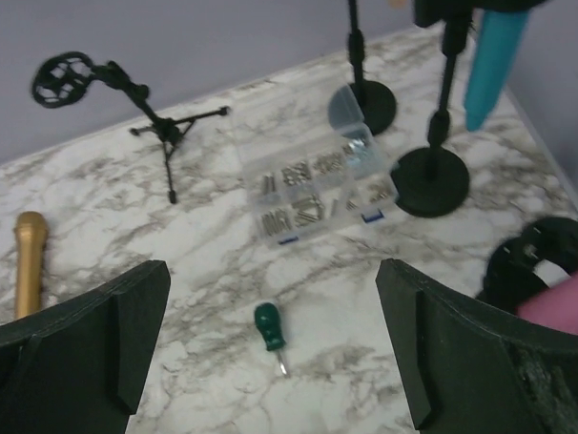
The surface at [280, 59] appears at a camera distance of 66.9 cm.
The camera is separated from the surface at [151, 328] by 12.9 cm.
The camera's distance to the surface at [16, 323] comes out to 8.5 cm.
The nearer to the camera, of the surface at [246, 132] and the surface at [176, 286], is the surface at [176, 286].
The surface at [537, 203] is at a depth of 48.8 cm.
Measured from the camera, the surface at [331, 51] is 67.5 cm away.
